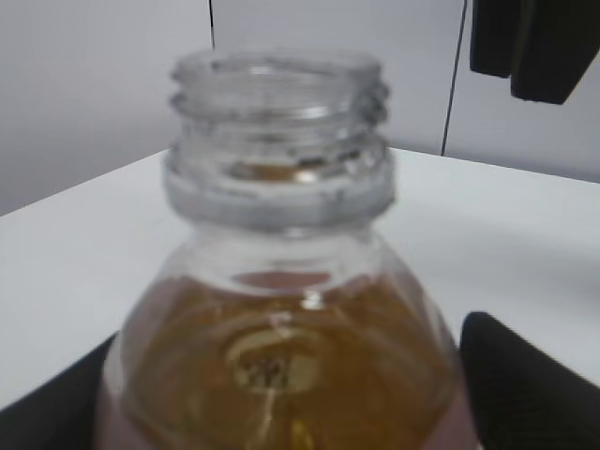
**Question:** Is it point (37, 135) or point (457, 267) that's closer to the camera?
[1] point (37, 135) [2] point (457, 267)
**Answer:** [2] point (457, 267)

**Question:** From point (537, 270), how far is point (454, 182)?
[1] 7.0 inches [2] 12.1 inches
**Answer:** [1] 7.0 inches

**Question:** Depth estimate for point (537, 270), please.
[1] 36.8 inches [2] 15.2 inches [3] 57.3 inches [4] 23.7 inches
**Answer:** [2] 15.2 inches

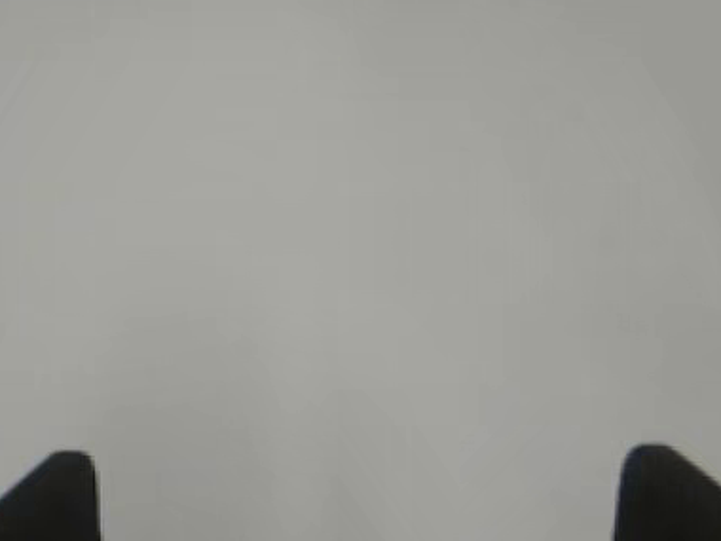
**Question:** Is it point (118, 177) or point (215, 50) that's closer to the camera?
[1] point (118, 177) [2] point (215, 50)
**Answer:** [1] point (118, 177)

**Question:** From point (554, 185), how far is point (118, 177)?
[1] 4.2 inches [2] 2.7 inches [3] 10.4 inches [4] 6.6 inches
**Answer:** [3] 10.4 inches

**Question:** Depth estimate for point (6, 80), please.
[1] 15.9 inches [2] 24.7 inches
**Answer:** [2] 24.7 inches

